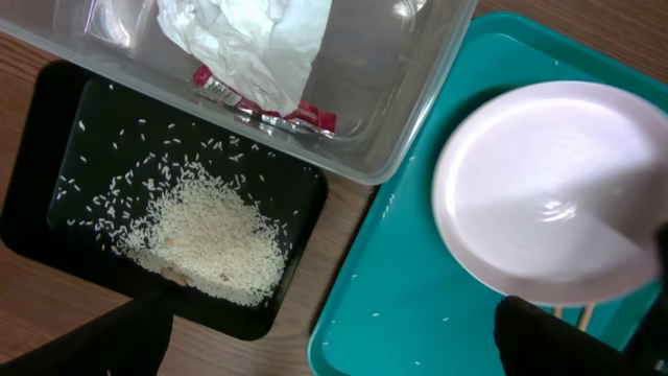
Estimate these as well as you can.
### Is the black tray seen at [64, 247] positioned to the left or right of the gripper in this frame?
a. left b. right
a

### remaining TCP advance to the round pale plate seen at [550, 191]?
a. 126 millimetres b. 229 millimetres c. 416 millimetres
b

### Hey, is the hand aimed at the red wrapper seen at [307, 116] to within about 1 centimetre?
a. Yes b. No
b

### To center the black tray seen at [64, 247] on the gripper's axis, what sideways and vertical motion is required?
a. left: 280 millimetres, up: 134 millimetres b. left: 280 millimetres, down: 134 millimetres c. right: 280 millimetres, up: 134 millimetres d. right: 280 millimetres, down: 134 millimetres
b

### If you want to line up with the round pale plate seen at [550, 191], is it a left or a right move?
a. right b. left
a

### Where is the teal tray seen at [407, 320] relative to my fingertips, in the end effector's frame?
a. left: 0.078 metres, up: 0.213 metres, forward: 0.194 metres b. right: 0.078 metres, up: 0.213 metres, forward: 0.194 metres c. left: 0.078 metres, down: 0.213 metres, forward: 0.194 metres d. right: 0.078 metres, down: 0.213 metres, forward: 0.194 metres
d

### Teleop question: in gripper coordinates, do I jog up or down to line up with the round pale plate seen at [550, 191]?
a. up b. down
b

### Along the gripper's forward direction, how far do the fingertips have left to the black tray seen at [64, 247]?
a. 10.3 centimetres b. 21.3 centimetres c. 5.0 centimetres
b

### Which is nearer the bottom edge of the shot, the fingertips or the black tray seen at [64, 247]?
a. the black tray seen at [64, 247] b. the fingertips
b

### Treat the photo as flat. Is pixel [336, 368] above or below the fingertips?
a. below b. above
a

